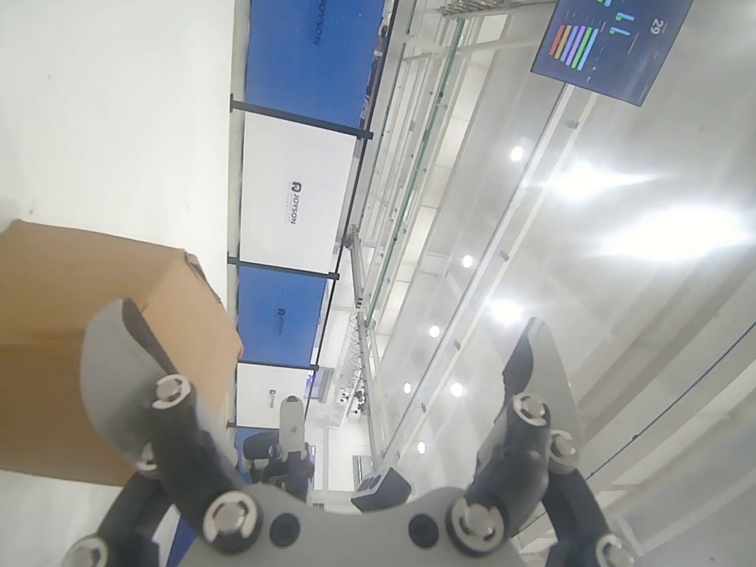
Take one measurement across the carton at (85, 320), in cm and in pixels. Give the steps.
True span: about 10.7 cm
Opposite edges: (59, 479), (100, 233)
Span in the image = sqrt((100 - 59)^2 + (479 - 233)^2) = 249 px
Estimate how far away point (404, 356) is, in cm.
699.9
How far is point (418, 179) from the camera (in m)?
5.88
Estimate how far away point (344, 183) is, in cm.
304.0
